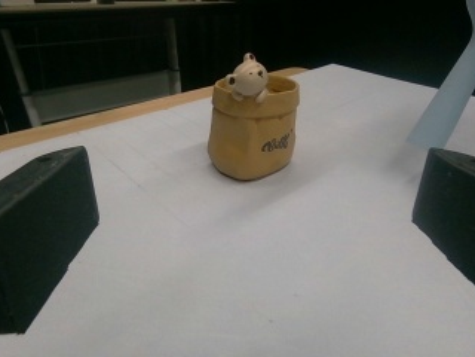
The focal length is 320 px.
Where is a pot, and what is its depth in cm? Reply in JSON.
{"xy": [256, 134], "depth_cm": 26.8}
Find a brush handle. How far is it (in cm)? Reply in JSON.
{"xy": [460, 82], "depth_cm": 26.5}
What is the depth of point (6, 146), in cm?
37.4
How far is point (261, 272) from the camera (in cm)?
20.3
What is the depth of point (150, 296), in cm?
18.6
